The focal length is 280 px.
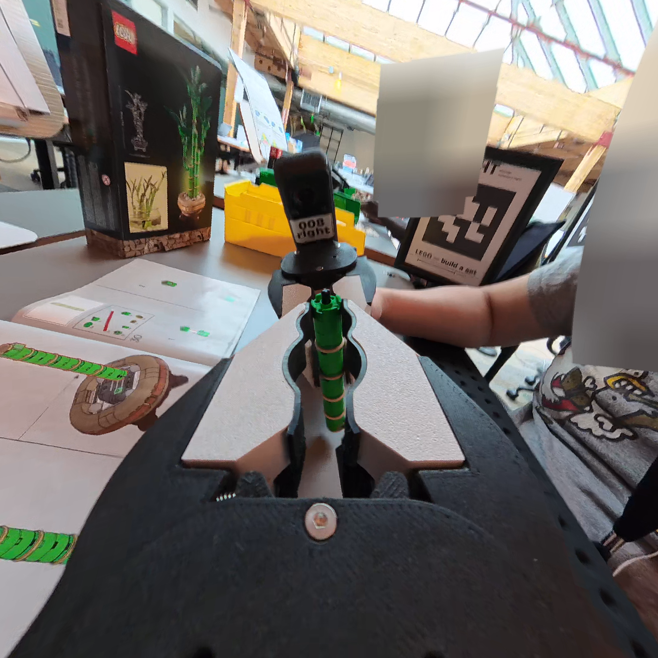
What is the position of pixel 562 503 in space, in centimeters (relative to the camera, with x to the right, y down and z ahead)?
(19.2, 14.4, 22.7)

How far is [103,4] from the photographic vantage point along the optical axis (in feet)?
0.853

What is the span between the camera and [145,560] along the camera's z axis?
0.045 m

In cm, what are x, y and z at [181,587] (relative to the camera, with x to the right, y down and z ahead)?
(-2.3, 4.0, 4.3)

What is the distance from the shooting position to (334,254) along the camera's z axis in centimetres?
26.3

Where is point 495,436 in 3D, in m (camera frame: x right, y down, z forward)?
(0.041, 0.027, 0.069)

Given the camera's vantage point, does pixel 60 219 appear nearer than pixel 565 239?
Yes

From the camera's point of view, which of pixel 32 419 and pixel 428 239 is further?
pixel 428 239

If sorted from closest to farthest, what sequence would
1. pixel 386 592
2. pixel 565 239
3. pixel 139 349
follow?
pixel 386 592 < pixel 139 349 < pixel 565 239

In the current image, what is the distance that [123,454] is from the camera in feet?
0.567

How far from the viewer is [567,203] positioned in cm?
359.3

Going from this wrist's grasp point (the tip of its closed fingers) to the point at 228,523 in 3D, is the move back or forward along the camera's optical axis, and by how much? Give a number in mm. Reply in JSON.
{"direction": "back", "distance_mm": 103}

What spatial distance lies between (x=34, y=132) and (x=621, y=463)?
0.678m

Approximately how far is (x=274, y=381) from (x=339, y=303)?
68mm

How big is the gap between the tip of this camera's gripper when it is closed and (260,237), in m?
0.458

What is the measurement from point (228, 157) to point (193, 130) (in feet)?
16.204

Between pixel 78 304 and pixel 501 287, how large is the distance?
509mm

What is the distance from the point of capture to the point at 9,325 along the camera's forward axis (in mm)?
217

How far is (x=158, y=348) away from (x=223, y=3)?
7771 mm

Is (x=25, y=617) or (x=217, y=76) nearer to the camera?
(x=25, y=617)

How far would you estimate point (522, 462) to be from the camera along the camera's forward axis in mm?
64

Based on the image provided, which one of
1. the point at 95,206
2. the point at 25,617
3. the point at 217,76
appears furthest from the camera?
the point at 217,76

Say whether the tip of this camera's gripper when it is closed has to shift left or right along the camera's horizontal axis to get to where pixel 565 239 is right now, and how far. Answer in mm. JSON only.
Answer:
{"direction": "right", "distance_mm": 732}

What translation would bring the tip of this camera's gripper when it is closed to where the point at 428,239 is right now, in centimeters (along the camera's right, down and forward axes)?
(25.5, -21.4, 55.2)

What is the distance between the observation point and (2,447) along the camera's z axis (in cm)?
15.7

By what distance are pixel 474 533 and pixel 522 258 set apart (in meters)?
1.259

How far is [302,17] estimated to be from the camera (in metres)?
4.515
